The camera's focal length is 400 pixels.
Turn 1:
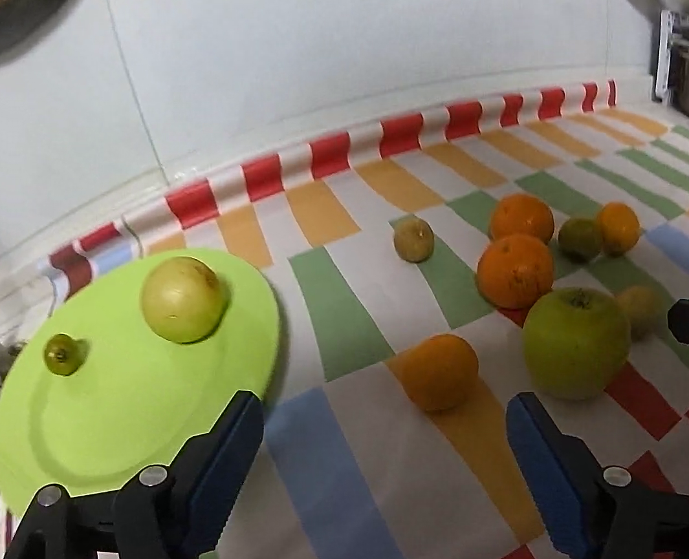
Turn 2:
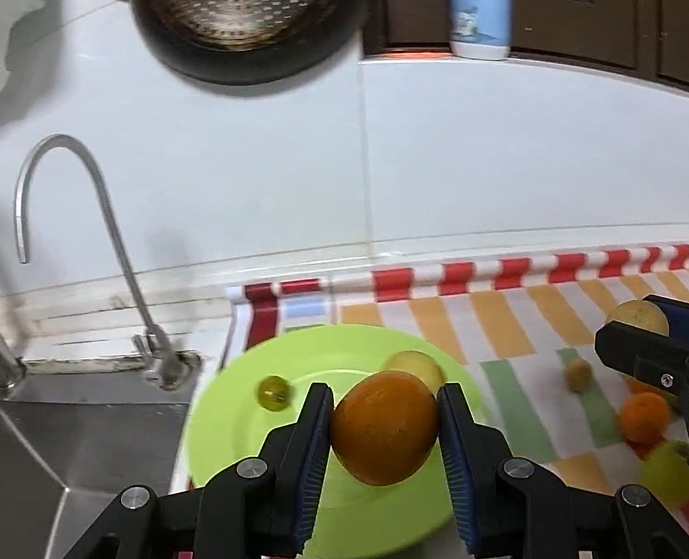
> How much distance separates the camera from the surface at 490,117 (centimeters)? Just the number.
34.8
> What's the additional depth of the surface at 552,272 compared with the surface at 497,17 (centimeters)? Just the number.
11.3
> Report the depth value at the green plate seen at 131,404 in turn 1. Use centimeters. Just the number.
19.5
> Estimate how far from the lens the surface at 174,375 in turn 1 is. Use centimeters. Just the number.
20.7
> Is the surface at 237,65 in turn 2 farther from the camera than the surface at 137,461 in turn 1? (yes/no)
yes
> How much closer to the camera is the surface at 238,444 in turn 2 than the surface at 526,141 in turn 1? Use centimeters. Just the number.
10.1
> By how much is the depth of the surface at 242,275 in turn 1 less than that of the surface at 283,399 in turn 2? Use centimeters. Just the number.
4.8
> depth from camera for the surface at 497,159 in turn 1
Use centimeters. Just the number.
34.2
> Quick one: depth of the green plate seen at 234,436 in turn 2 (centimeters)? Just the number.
27.1
